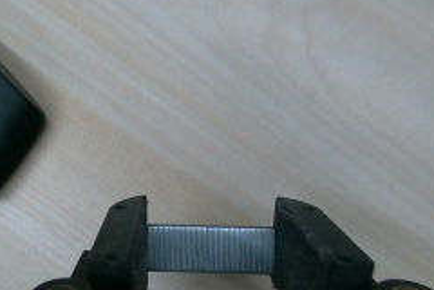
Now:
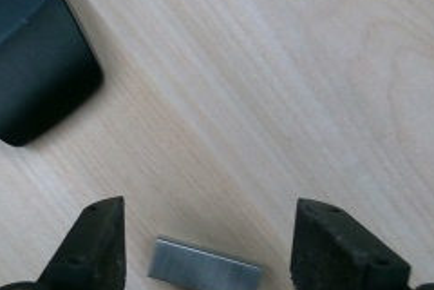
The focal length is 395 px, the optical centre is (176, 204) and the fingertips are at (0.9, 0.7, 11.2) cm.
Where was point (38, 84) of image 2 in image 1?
out of view
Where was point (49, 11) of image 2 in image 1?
out of view
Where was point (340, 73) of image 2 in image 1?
[258, 48]
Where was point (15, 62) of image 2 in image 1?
out of view
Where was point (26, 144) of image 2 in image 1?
out of view
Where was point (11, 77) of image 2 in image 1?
out of view
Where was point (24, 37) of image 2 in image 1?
out of view
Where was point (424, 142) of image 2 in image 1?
[354, 87]
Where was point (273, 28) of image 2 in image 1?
[185, 25]
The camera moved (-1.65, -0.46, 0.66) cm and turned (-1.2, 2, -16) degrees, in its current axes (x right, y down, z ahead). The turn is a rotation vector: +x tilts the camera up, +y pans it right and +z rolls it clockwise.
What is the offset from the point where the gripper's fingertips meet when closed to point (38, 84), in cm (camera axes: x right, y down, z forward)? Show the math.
Match in image 1: out of view, so can't triangulate
Depth ≈ 12.1 cm
Right of the camera = (x − centre x) × depth / focal length = (38 − 176) × 12.1 / 395 = -4.2 cm
Down from the camera = (y − centre y) × depth / focal length = (84 − 204) × 12.1 / 395 = -3.7 cm
Offset = (right, down, depth) − fingertips = (-4.2, -3.7, 12.1) − (0.9, 0.7, 11.2) = (-5.1, -4.4, 0.9) cm
Would closing now pinch that exact spot? no
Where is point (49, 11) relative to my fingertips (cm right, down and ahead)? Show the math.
Match in image 1: out of view, so can't triangulate
Depth ≈ 11.7 cm
Right of the camera = (x − centre x) × depth / focal length = (49 − 176) × 11.7 / 395 = -3.8 cm
Down from the camera = (y − centre y) × depth / focal length = (11 − 204) × 11.7 / 395 = -5.7 cm
Offset = (right, down, depth) − fingertips = (-3.8, -5.7, 11.7) − (0.9, 0.7, 11.2) = (-4.7, -6.4, 0.5) cm
Would closing now pinch that exact spot? no
